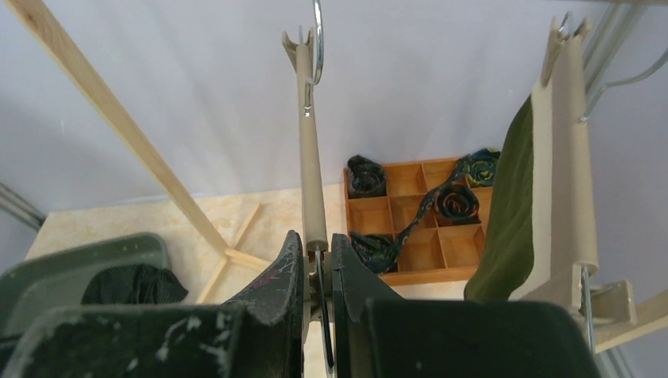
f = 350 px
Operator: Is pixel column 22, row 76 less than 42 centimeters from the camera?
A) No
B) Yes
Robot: A)
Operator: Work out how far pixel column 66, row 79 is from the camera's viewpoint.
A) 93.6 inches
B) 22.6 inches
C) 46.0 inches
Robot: B)
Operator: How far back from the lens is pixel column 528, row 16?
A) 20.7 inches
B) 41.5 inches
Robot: A)
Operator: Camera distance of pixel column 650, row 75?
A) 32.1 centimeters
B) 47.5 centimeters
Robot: B)
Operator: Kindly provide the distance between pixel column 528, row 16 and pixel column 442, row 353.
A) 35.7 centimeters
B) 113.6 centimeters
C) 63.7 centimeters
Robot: C)
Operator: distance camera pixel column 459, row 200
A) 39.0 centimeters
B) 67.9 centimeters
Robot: B)
